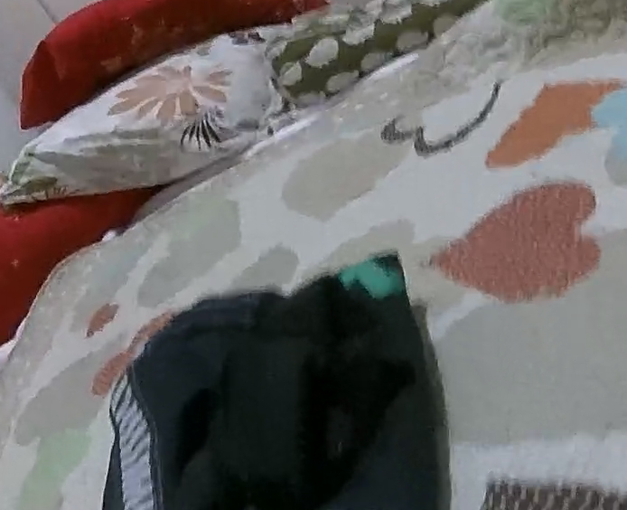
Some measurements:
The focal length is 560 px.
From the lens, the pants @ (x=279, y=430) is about 7 inches away.
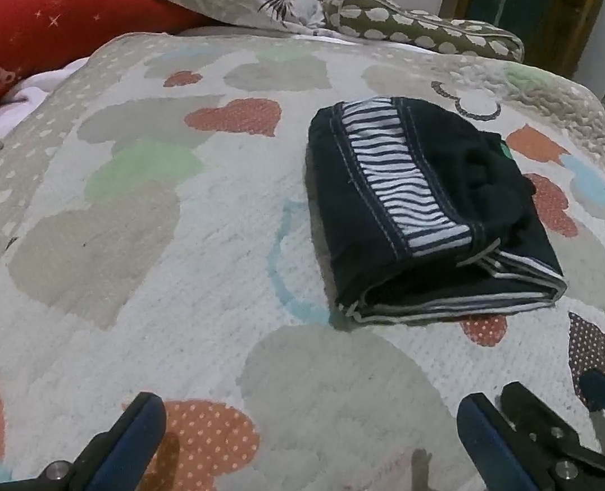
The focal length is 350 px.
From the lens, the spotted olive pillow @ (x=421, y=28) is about 22 inches away.
